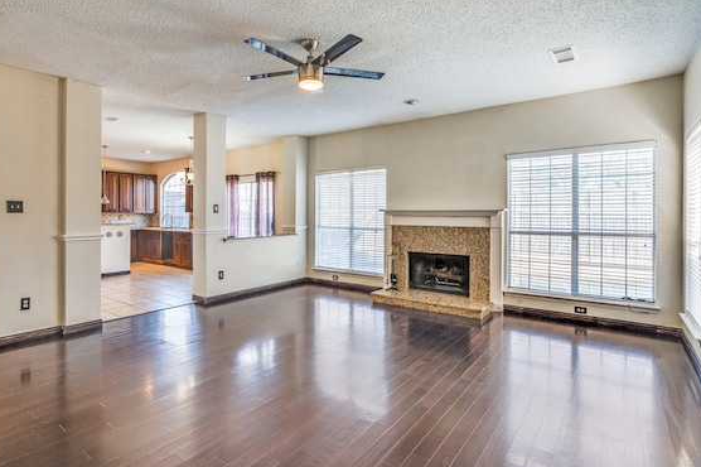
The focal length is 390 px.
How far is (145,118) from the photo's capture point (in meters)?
5.85

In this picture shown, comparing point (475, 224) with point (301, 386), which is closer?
point (301, 386)

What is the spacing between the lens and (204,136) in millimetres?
5652

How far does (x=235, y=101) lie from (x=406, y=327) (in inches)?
141

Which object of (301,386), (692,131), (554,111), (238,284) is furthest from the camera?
(238,284)

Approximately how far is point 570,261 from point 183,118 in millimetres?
5801

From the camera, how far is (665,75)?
14.0 feet

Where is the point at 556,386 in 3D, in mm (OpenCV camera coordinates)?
(1587, 1180, 3153)

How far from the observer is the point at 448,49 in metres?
3.50

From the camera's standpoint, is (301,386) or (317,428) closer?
(317,428)

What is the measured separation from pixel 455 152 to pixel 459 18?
2.94 metres

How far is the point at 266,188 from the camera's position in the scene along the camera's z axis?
821 centimetres

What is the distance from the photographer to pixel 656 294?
451cm

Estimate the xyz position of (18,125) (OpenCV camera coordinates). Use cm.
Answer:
(-341, -110, 381)

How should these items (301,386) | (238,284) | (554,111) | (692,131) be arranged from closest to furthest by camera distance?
(301,386), (692,131), (554,111), (238,284)

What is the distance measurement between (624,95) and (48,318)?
6.86m

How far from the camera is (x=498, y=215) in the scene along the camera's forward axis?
17.5ft

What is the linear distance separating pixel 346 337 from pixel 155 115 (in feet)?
14.3

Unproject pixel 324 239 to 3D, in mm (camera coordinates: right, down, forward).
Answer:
(-499, 100, 7374)

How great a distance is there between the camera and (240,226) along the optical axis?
354 inches

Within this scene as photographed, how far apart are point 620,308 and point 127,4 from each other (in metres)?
5.68

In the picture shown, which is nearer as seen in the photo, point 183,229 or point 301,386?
point 301,386

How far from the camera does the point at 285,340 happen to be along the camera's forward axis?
13.6 ft
